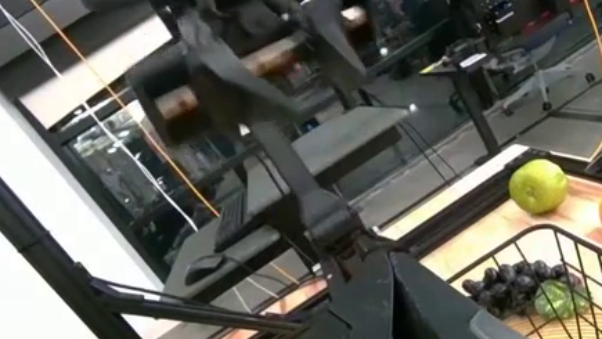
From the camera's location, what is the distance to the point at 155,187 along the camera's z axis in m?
3.725

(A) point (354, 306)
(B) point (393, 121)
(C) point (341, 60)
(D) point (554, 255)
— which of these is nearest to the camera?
(A) point (354, 306)

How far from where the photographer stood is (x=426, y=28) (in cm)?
361.7

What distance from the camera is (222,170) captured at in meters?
3.696

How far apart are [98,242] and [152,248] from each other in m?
0.423

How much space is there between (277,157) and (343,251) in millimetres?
187

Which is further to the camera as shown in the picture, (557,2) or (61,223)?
(61,223)

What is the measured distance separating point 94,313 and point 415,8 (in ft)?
11.446

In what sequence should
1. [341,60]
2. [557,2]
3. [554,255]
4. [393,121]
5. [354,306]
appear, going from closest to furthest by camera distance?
[354,306] < [341,60] < [554,255] < [393,121] < [557,2]

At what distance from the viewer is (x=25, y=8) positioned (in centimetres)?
331.1

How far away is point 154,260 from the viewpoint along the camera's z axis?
3.839 meters

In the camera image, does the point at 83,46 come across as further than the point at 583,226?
Yes

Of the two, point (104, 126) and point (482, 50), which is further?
point (104, 126)

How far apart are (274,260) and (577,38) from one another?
360.0 centimetres

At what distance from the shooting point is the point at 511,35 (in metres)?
2.359

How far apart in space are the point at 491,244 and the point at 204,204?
10.753 feet

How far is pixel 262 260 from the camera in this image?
3.639ft

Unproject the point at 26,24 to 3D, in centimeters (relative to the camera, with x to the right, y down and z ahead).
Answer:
(-186.7, -99.2, 333.7)

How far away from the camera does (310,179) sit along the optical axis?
69.8cm

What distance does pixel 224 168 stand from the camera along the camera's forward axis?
3690 millimetres

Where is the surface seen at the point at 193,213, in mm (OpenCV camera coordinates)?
(-873, 367, 3778)

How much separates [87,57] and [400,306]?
3.836 metres

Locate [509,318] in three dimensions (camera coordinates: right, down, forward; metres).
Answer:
(0.237, 0.170, 0.475)
